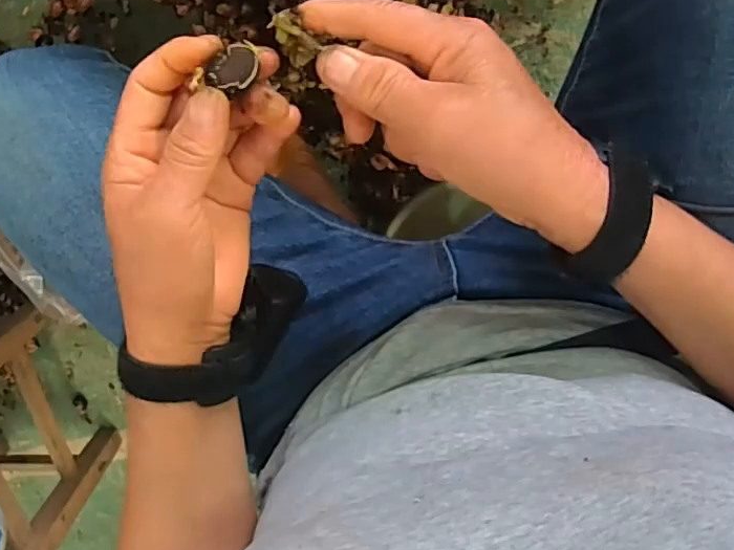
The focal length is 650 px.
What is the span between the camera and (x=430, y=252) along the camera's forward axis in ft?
1.386

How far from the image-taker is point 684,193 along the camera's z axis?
1.026 ft

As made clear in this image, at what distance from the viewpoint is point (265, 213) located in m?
0.424

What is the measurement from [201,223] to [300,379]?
0.176 m

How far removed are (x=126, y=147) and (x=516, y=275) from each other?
0.738 ft

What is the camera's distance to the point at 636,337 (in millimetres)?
320

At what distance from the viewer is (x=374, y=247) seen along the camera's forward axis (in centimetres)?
43.8

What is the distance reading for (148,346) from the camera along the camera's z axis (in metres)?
0.284

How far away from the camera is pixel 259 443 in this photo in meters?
0.428

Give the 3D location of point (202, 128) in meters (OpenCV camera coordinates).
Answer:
(-0.066, -0.060, 0.251)

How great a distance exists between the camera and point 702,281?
0.257 metres

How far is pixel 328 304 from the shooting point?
0.409 meters

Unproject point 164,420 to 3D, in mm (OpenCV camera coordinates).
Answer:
(-101, 73, 306)

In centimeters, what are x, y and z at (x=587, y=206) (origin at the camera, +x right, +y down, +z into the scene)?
(8.8, -2.7, 24.5)
